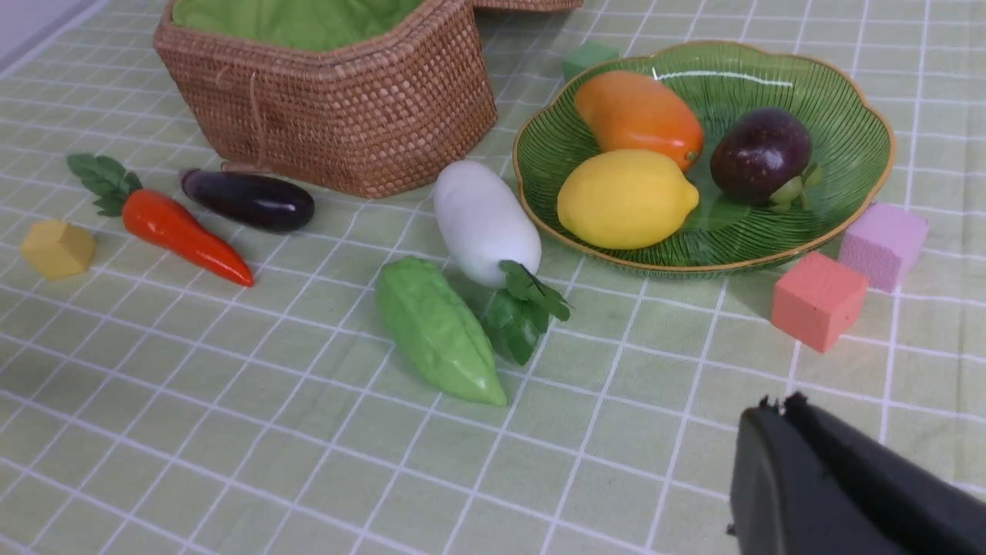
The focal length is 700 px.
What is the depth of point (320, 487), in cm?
40.2
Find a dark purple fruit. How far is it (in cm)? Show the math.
Pixel: (265, 203)
Edge pixels: (241, 223), (250, 174)
Size in the image = sqrt((250 - 241)^2 + (223 - 174)^2) = 50 px
Real size: about 3.8 cm
Depth = focal length * real size / size in the image = 700 * 3.8 / 50 = 53.2 cm
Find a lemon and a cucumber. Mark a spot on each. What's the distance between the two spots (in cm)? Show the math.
Lemon: at (628, 197), depth: about 43.0 cm
Cucumber: at (433, 324), depth: about 40.3 cm
Difference across the image: about 14.1 cm
Depth difference = 43.0 - 40.3 = 2.7 cm
Straight-line distance = sqrt(difference across the image^2 + depth difference^2) = sqrt(14.1^2 + 2.7^2) = 14.4 cm
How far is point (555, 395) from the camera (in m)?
0.417
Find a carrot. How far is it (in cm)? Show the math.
Pixel: (162, 224)
Edge pixels: (145, 241), (173, 200)
Size in the image = sqrt((173 - 145)^2 + (241 - 200)^2) = 50 px
Real size: about 3.8 cm
Depth = focal length * real size / size in the image = 700 * 3.8 / 50 = 53.2 cm
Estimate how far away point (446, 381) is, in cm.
40.0
